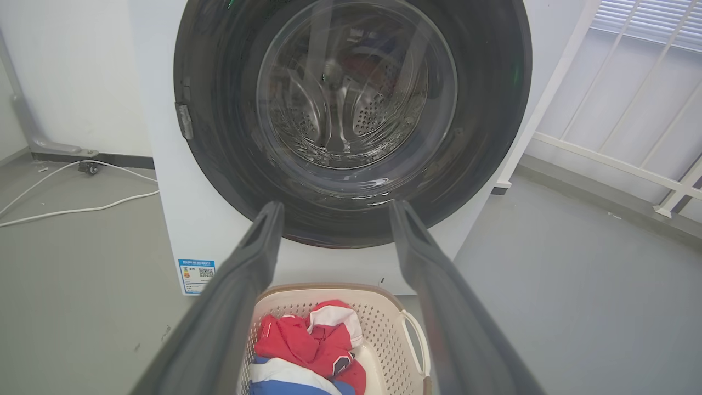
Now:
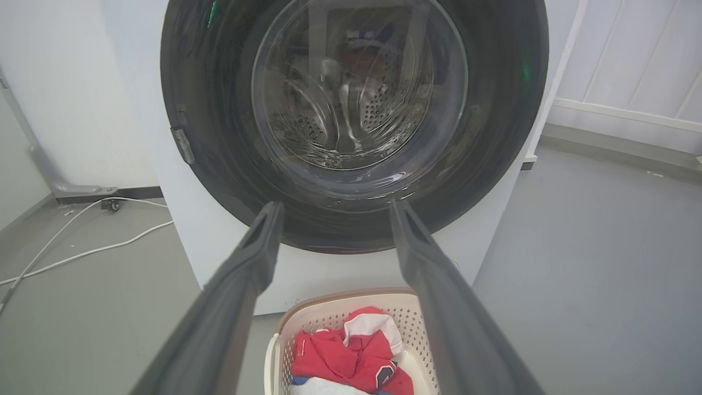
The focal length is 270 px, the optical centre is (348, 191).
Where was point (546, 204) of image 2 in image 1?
[513, 229]
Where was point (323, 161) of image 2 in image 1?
[312, 157]
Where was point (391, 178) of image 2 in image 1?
[375, 182]
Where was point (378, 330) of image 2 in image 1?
[341, 323]
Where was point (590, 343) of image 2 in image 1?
[532, 359]
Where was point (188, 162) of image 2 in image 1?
[187, 138]
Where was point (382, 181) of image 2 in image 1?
[366, 184]
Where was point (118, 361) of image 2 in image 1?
[79, 324]
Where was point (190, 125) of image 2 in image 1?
[192, 101]
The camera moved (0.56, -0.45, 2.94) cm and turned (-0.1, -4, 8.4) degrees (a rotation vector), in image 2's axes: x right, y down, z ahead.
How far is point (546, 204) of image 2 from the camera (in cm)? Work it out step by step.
In image 1: (513, 229)
Lens distortion: small
Without the rotation = (513, 229) rotated by (0.1, 4, -8.4) degrees = (544, 203)
Shift in x = 544 - 546 = -2 px, too small to triangulate
Depth ≈ 101.8 cm
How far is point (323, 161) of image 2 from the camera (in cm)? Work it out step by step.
In image 1: (312, 157)
Lens distortion: small
Without the rotation = (312, 157) rotated by (0.1, 4, -8.4) degrees = (326, 161)
Shift in x = 326 - 323 = 3 px, too small to triangulate
Depth ≈ 45.4 cm
